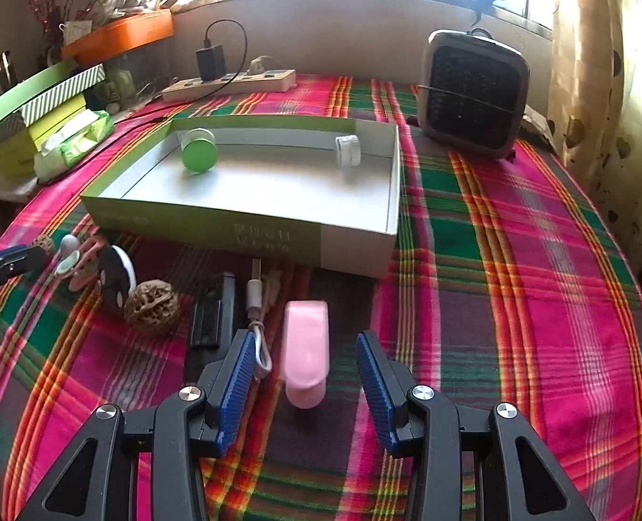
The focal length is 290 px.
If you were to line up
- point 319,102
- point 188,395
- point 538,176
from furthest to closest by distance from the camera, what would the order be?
point 319,102, point 538,176, point 188,395

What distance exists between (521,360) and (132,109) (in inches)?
28.41

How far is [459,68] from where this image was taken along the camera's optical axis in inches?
8.65

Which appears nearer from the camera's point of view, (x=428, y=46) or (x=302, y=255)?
(x=302, y=255)

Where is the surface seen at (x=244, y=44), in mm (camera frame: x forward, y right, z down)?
(498, -160, -480)

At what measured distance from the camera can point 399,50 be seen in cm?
45.3

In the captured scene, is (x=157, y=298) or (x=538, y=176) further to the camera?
(x=538, y=176)

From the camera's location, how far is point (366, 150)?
0.255m

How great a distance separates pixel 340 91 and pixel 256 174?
0.944ft

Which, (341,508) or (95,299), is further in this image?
(95,299)

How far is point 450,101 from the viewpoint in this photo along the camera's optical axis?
24.8cm

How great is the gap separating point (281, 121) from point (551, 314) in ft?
0.900

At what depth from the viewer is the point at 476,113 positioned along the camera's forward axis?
24.1 cm

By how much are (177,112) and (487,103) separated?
0.441 meters

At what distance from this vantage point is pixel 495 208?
0.708 ft

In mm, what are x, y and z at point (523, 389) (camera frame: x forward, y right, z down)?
(118, 111, 69)

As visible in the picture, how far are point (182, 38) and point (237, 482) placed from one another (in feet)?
2.595

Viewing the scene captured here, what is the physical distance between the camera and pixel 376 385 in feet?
0.280

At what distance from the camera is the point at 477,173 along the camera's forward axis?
253 millimetres

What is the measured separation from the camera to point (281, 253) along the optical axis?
6.60 inches

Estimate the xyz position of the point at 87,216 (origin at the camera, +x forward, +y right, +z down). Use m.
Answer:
(0.215, -0.227, -0.045)

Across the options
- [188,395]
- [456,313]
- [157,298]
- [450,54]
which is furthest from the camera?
[450,54]

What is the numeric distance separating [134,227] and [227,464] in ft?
0.570
